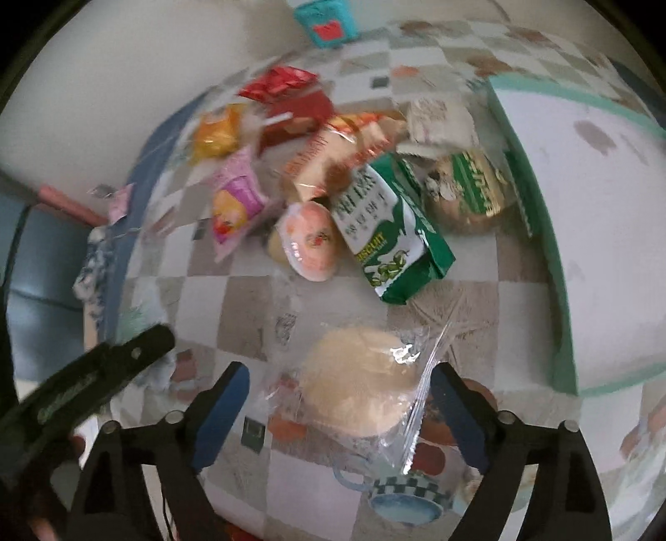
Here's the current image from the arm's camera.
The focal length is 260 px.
Q: If I'm looking through this camera, how far away is the spot at [212, 192]?
1) 0.109 m 2) 0.180 m
A: 2)
Q: What's the as-the-crow-flies distance from the spot at [259, 170] to the spot at [212, 192]?
1) 0.117 m 2) 0.058 m
A: 2)
Q: Please give distance of the spot at [386, 258] from the spot at [367, 282].
1) 0.150 m 2) 0.070 m 3) 0.033 m 4) 0.015 m
A: 3)
Q: What distance is there between the spot at [483, 221] and the spot at [389, 205]?
1) 0.053 m 2) 0.011 m 3) 0.005 m 4) 0.024 m
A: 1)
Q: What depth does the camera see the spot at [389, 205] at?
1) 0.060 m 2) 0.120 m 3) 0.238 m 4) 0.473 m
A: 2)
Q: Pick the farther one: the spot at [367, 282] or the spot at [386, 258].
1) the spot at [386, 258] 2) the spot at [367, 282]
A: 2)
